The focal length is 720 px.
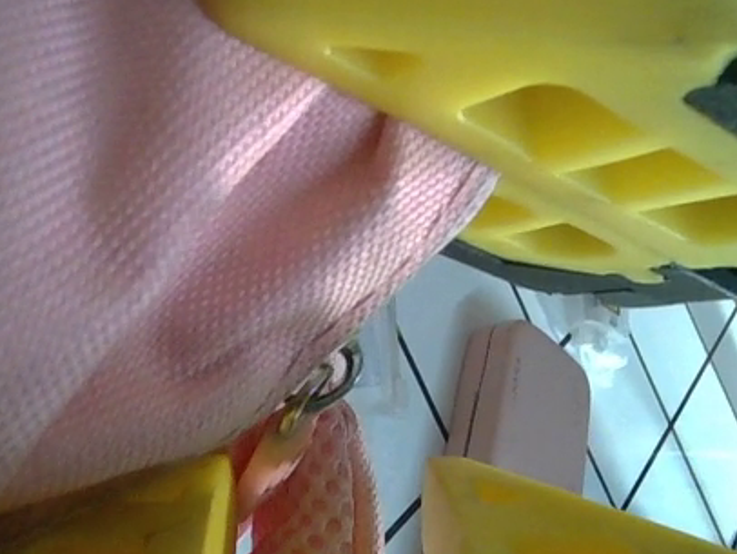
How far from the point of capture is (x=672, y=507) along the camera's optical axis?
1.563 feet

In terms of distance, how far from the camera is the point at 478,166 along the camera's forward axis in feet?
0.214

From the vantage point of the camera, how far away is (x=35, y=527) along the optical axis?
69mm

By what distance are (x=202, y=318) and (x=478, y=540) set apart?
0.034 m

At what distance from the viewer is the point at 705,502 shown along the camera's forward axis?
1.675 feet

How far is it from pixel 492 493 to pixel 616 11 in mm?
55

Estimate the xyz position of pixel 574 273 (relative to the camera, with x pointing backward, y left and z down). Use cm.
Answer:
(-9.4, -2.6, -0.1)

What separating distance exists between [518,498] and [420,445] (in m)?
0.254

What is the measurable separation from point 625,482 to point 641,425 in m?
0.046

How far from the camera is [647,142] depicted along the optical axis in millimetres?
58

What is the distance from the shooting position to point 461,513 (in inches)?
3.02

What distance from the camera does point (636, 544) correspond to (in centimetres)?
7.2

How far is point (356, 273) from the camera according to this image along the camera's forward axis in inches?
2.50

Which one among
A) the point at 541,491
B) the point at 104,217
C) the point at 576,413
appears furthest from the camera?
the point at 576,413

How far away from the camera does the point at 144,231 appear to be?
55mm

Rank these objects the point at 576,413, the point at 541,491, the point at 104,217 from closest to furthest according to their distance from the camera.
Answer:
the point at 104,217 < the point at 541,491 < the point at 576,413

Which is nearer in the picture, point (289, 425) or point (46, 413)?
point (46, 413)

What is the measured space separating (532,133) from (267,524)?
0.221 feet

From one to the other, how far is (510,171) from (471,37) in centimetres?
2.1

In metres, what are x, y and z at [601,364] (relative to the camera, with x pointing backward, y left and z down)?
(-0.439, -0.137, 0.051)

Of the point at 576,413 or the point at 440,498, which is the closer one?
the point at 440,498

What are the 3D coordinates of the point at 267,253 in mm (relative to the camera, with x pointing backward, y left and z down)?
(-63, 9, -2)
